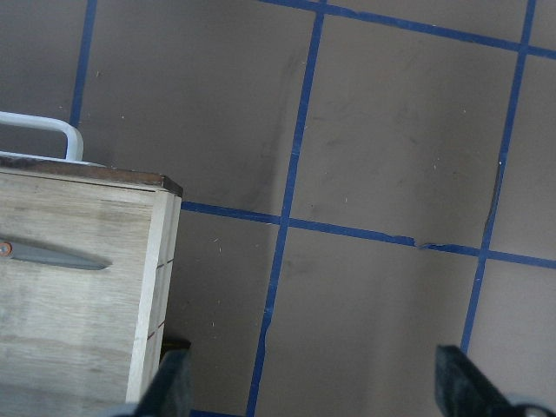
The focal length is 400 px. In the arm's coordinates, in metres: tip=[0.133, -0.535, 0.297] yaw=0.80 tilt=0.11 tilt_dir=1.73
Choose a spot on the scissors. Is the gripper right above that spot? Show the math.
Scissors: pixel (12, 249)
Spot straight below the gripper: (275, 257)
Offset right in the image ≈ -0.218 m
Offset up in the image ≈ 0.028 m
Image right, in the arm's axes = (cos(yaw), sin(yaw)) = (cos(0.80), sin(0.80)) = (0.697, 0.717)
Image up, in the arm's axes = (-sin(yaw), cos(yaw)) = (-0.717, 0.697)
Move = offset right × image right + offset up × image up = -0.218 × (0.697, 0.717) + 0.028 × (-0.717, 0.697) = (-0.172, -0.137) m
Goal = tip + move = (0.133, -0.535) + (-0.172, -0.137) = (-0.039, -0.672) m
Length of the move = √((-0.172)² + (-0.137)²) = 0.220 m
Lined up (within 0.02 m)? 0.220 ≥ 0.02, so no
